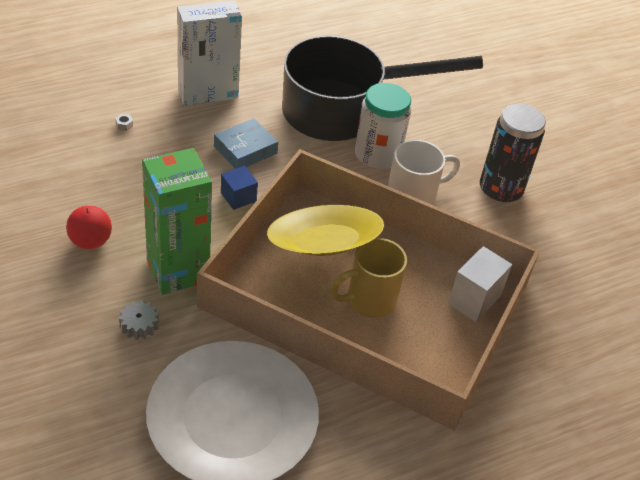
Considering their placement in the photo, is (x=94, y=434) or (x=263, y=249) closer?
(x=94, y=434)

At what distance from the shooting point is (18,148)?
5.273ft

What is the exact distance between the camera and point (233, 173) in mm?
1555

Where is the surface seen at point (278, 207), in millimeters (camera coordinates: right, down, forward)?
(-65, -51, 1561)

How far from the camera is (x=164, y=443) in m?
1.255

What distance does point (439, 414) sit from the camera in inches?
51.84

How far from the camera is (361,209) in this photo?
4.885 ft

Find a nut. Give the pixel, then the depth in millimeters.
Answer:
[124, 119], 1670 millimeters

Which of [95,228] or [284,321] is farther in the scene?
[95,228]

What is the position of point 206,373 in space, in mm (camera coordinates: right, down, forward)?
(-152, 179, 1340)

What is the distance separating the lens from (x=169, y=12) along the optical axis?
1.895m

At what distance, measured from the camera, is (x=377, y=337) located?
1414mm

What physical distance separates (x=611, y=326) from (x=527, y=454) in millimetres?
274

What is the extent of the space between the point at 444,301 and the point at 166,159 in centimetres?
45.8

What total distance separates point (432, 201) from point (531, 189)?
183 millimetres

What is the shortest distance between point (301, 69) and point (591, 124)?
0.529 metres

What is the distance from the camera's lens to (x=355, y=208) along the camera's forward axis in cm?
149.5

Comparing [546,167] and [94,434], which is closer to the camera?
[94,434]
